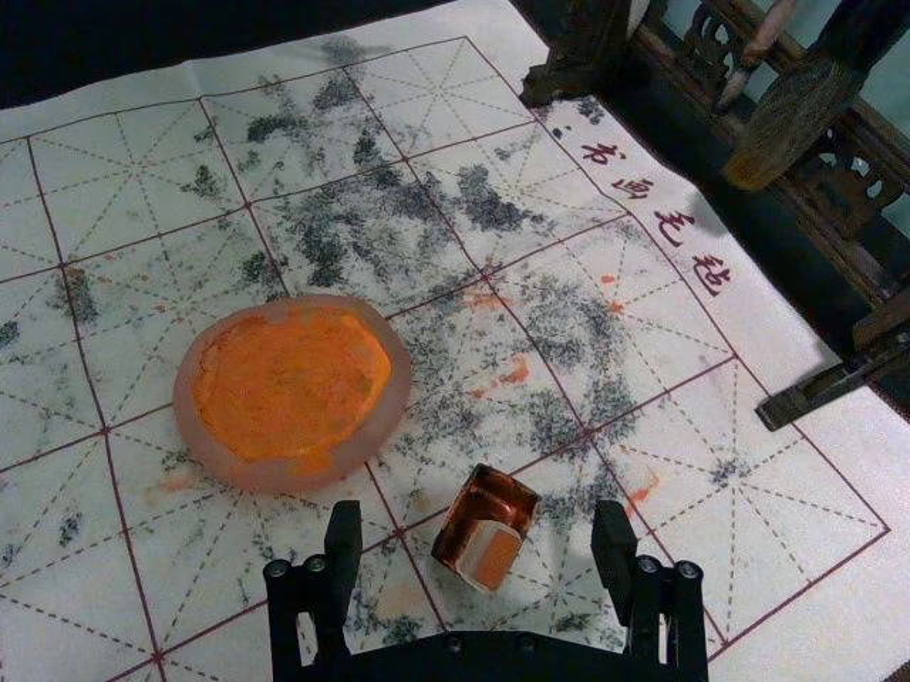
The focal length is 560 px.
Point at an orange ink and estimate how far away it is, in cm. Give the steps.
Location: (286, 390)
Endpoints: (235, 454), (336, 310)
Apparent span = sqrt((336 - 235)**2 + (454 - 310)**2) = 176 px
True span ~ 7.9 cm
Distance from the camera = focal length * true span / apparent span = 560 * 7.9 / 176 = 25.1 cm
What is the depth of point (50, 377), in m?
0.258
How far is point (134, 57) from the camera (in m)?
0.370
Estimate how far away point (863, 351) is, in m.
0.242
